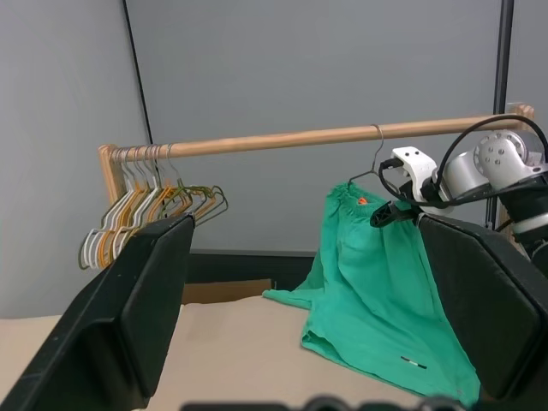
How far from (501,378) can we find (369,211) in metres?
0.551

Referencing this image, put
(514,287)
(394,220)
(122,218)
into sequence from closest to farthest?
(514,287)
(394,220)
(122,218)

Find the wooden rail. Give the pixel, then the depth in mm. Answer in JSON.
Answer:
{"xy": [324, 137], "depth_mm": 595}

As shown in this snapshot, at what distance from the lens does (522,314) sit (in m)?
0.062

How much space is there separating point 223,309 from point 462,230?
2.019 ft

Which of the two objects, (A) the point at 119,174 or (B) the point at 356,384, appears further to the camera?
(A) the point at 119,174

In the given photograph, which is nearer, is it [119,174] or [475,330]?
[475,330]

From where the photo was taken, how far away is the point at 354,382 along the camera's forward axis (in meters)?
0.450

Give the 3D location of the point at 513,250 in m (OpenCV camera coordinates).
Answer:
(0.053, 0.010, 0.073)

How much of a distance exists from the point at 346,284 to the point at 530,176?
350mm

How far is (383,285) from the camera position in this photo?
580 millimetres

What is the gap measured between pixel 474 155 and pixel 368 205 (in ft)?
0.759

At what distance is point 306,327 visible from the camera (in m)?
0.549

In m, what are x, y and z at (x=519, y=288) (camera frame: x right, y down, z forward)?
(0.048, 0.016, 0.064)

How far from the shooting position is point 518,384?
0.211 feet

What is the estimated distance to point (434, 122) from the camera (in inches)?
21.55

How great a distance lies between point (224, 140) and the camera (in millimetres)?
655

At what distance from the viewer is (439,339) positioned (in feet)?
1.630
